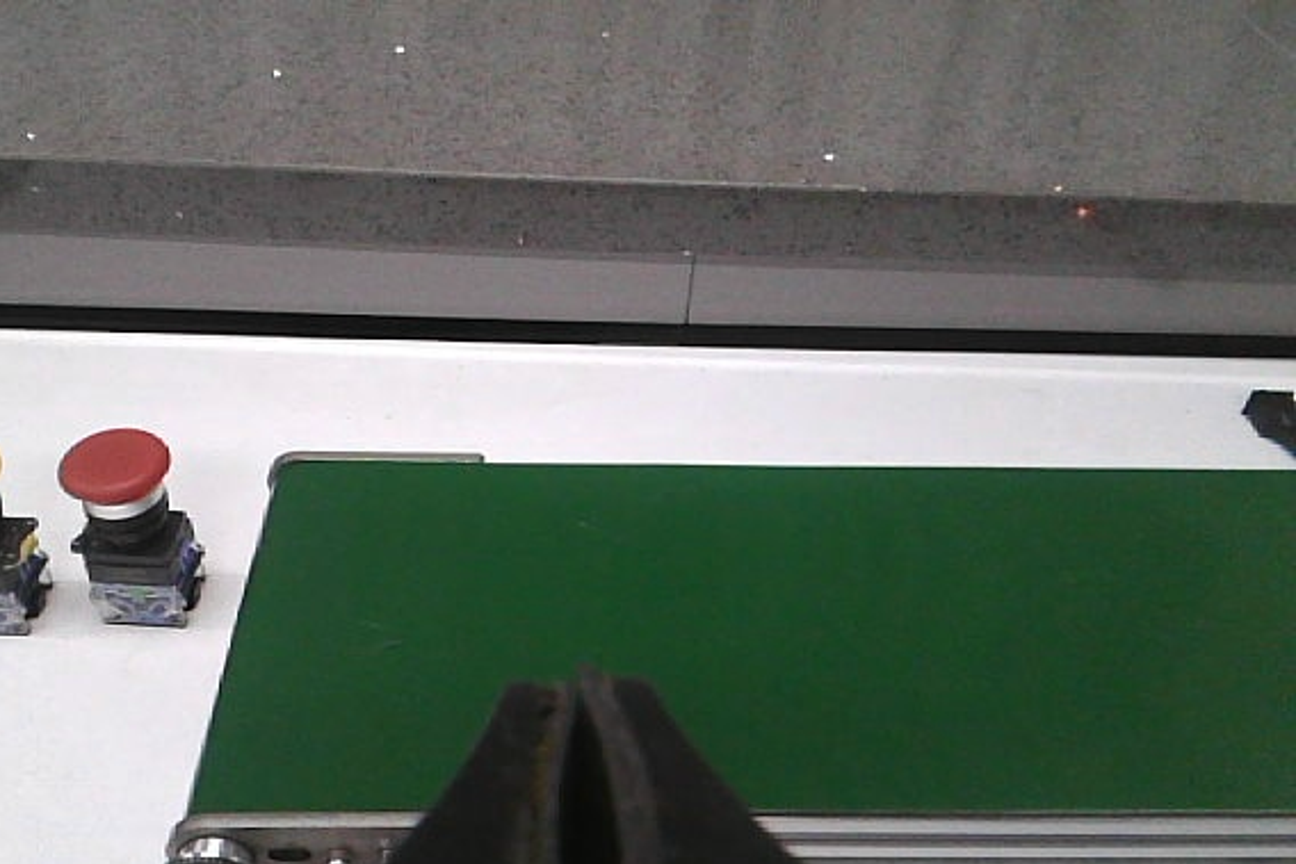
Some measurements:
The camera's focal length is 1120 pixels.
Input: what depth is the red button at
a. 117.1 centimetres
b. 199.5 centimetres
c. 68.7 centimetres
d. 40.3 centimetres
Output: d. 40.3 centimetres
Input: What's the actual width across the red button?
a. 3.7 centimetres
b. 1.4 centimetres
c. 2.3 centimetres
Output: a. 3.7 centimetres
